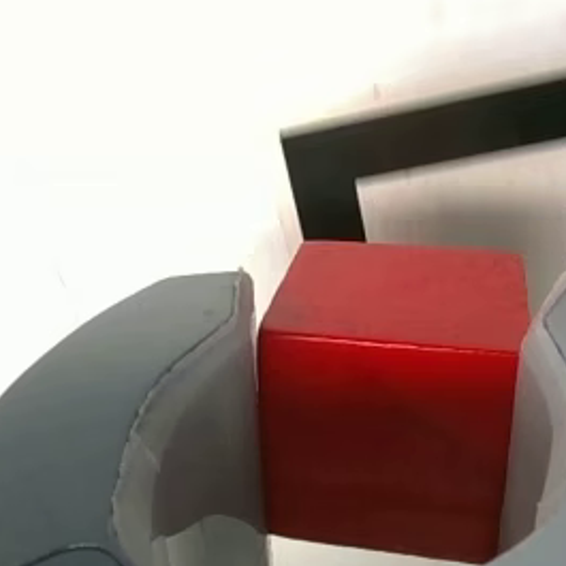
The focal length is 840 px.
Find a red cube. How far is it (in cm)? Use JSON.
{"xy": [389, 344], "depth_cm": 11.4}
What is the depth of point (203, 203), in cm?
24.6
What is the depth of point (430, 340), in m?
0.114
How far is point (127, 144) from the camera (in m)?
0.241
